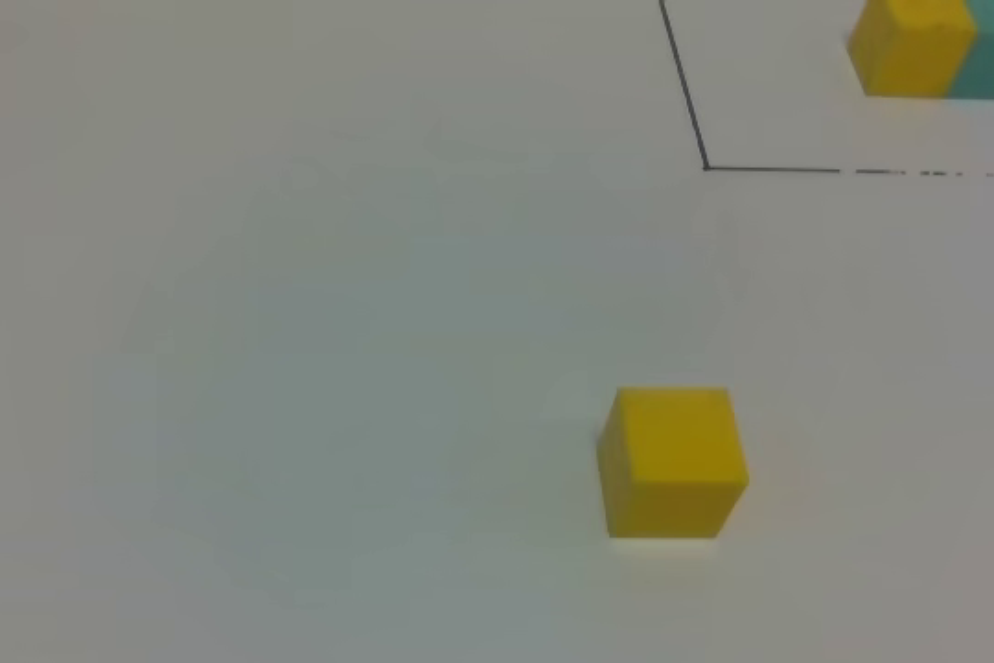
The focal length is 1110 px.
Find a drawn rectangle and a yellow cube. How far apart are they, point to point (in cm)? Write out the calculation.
Drawn rectangle: pixel (707, 168), depth: about 51.3 cm
Yellow cube: pixel (672, 461), depth: about 36.8 cm
Offset in the image plane: about 14.1 cm
Depth offset = 51.3 - 36.8 = 14.5 cm
Straight-line distance = sqrt(offset in the image plane^2 + depth offset^2) = sqrt(14.1^2 + 14.5^2) = 20.2 cm
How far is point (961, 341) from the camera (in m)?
0.461
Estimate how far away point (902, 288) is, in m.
0.477
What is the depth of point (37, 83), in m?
0.508
